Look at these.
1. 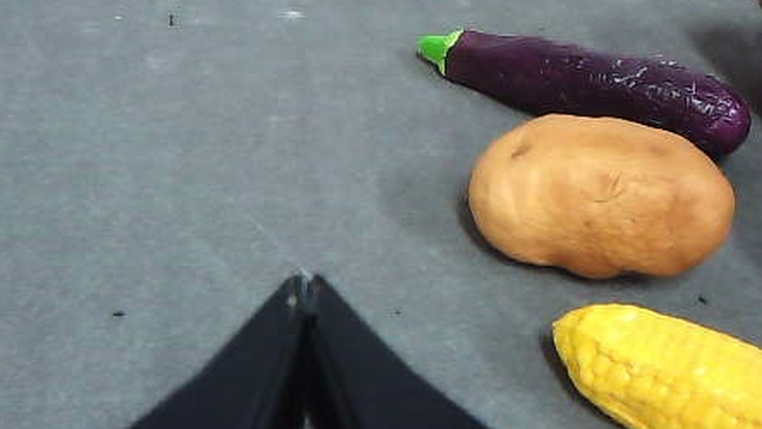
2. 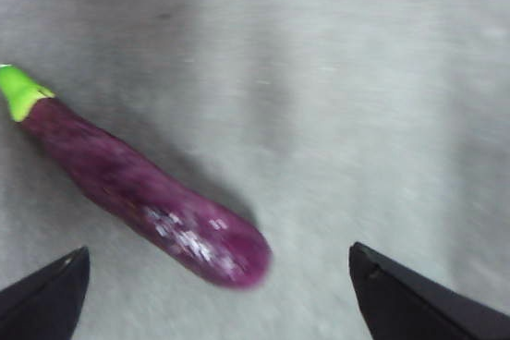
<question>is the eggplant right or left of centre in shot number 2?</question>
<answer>left</answer>
